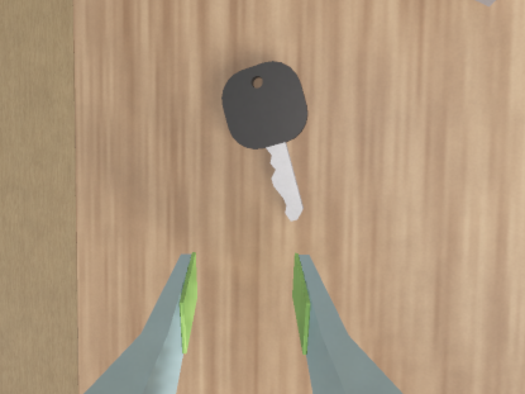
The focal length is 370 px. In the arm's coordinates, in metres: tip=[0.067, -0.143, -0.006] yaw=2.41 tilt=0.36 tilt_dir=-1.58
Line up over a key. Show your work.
Key: pixel (268, 120)
Going straight down, the gripper lands at: (255, 259)
Gap right in the image ~ 0.005 m
Gap up in the image ~ 0.049 m
Image right, in the arm's axes = (cos(yaw), sin(yaw)) = (cos(2.41), sin(2.41)) = (-0.744, 0.668)
Image up, in the arm's axes = (-sin(yaw), cos(yaw)) = (-0.668, -0.744)
Move = gap right * image right + gap up * image up = 0.005 * (-0.744, 0.668) + 0.049 * (-0.668, -0.744) = (-0.036, -0.033) m
New position = tip + move = (0.067, -0.143) + (-0.036, -0.033) = (0.031, -0.176) m
Distance to move = sqrt((-0.036)**2 + (-0.033)**2) = 0.049 m
Lined up to begin with (within 0.02 m)? 0.049 >= 0.02, so no
